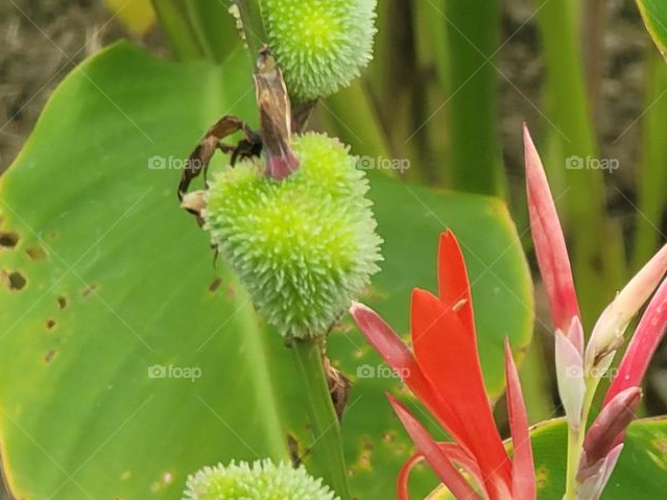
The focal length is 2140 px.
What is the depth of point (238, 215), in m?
0.292
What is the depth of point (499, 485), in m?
0.291
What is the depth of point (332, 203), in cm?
29.3
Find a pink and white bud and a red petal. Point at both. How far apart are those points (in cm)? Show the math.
Pink and white bud: at (548, 240), depth ≈ 29.0 cm
Red petal: at (457, 378), depth ≈ 28.4 cm
Gap in the image plane ≈ 2.2 cm
Depth gap = 29.0 - 28.4 = 0.6 cm
Total distance = sqrt(gap in the image plane^2 + depth gap^2) = sqrt(2.2^2 + 0.6^2) = 2.3 cm
